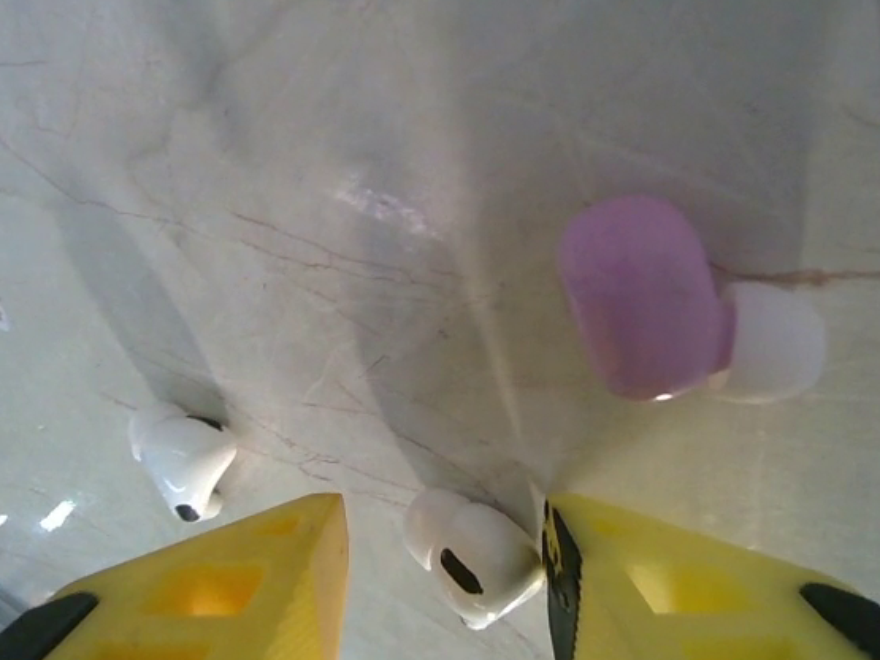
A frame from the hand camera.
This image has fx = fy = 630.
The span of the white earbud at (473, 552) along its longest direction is 2.2 centimeters.
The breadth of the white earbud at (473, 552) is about 1.4 centimeters.
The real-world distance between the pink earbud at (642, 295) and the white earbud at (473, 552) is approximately 5.1 centimeters.
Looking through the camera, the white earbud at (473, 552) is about 9.0 centimeters away.
